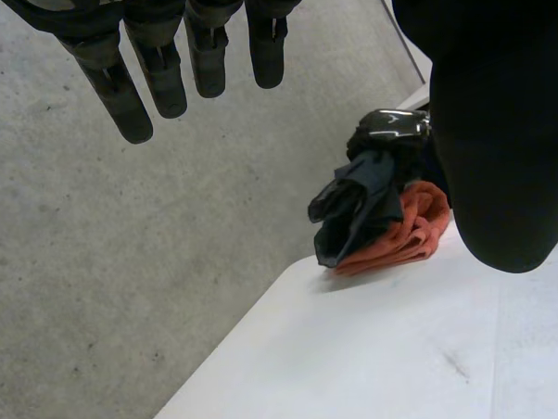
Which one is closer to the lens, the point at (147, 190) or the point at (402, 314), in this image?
the point at (402, 314)

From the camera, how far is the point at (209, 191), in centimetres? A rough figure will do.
88 centimetres

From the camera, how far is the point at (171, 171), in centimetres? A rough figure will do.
82 centimetres

